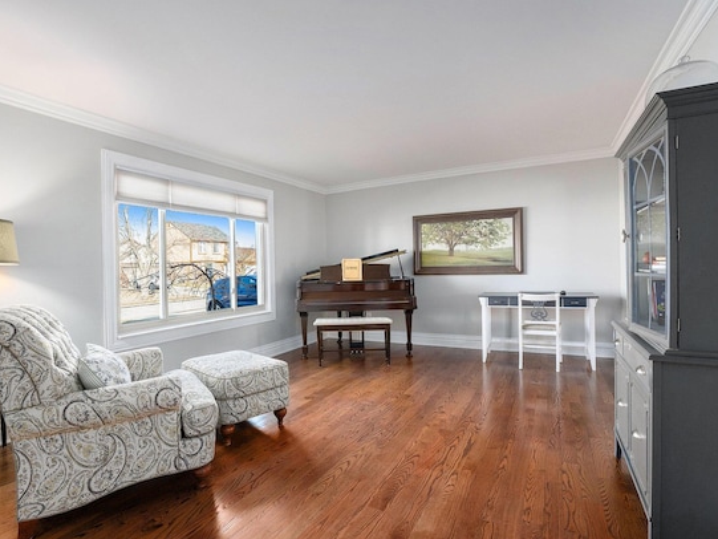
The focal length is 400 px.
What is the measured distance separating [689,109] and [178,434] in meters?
2.62

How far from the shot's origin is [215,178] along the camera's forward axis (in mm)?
4570

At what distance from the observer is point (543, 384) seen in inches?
153

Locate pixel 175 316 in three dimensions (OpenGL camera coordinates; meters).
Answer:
(-1.95, -0.50, -4.22)

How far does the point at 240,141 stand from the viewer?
4087mm

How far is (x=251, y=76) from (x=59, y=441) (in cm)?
238

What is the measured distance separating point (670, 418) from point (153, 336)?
3.89 m

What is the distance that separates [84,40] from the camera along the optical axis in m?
2.25

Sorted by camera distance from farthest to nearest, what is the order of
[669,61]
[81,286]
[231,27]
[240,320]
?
1. [240,320]
2. [81,286]
3. [669,61]
4. [231,27]

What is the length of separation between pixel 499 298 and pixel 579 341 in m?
1.22

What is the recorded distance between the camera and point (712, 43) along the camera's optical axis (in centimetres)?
209

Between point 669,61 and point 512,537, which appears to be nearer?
point 512,537

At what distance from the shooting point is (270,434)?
2.81 metres

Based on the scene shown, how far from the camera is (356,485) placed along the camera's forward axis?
214cm

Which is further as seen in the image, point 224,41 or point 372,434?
point 372,434

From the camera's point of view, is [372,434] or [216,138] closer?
[372,434]

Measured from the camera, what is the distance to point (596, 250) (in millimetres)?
4905

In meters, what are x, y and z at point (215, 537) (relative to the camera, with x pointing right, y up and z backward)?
(-0.62, -1.16, -1.72)

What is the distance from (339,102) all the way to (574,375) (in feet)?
11.5

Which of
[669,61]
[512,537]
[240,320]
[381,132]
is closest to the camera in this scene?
[512,537]

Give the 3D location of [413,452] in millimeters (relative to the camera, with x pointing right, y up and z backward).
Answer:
(336, -1135, -2500)

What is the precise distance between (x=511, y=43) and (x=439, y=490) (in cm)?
256

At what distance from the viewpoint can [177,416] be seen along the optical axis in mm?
2062
